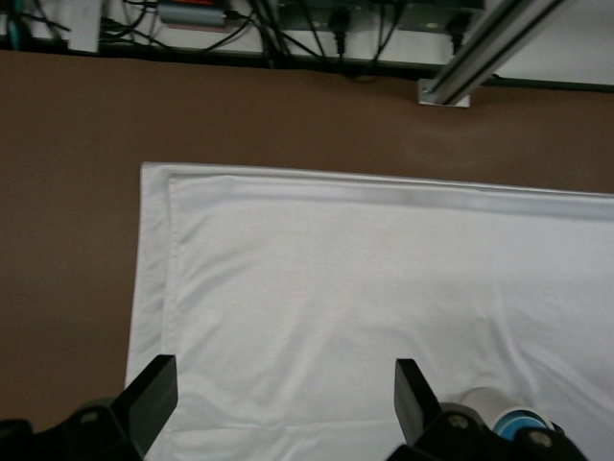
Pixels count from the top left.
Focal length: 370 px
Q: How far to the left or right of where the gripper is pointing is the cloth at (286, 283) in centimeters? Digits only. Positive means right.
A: -2.4
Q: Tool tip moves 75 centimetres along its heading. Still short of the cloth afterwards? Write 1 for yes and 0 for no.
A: 0
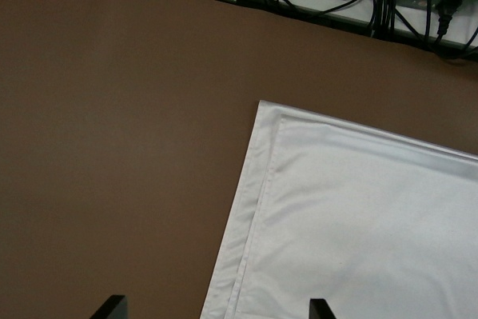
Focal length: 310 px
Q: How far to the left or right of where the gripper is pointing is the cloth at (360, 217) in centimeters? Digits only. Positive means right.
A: 22.6
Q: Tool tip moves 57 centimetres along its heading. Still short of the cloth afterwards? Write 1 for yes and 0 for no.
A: 0
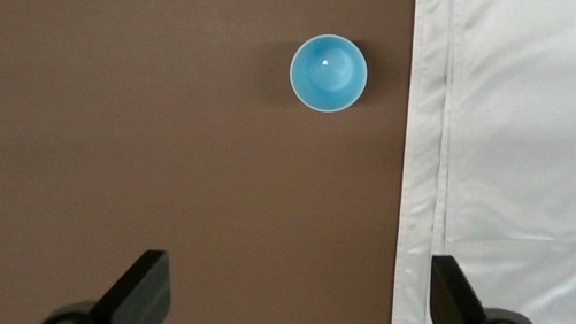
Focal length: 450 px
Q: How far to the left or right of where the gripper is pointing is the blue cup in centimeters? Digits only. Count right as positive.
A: 1.0
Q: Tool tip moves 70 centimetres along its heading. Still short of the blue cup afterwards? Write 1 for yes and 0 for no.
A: 0
